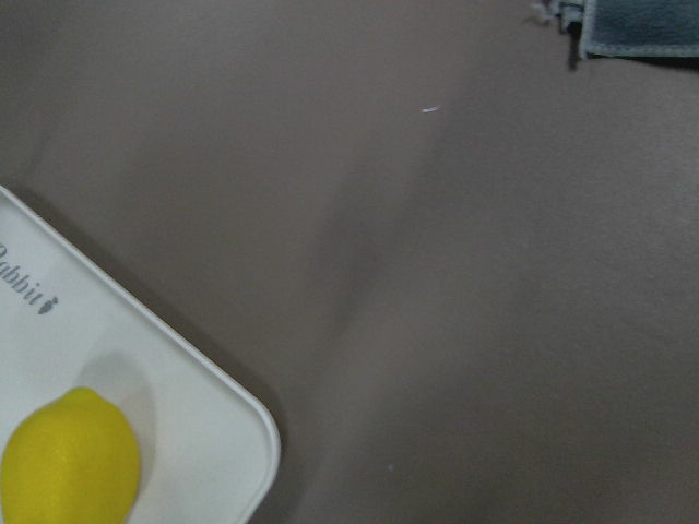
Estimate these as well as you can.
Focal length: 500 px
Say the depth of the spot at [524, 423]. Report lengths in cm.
I'd say 25.3 cm.

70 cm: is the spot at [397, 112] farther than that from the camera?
No

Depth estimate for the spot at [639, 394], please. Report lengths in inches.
About 9.5 in from the camera.

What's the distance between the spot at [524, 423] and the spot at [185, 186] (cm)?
Straight line: 24.6 cm.

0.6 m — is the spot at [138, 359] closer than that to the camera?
Yes

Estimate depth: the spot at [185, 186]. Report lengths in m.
About 0.328 m from the camera.

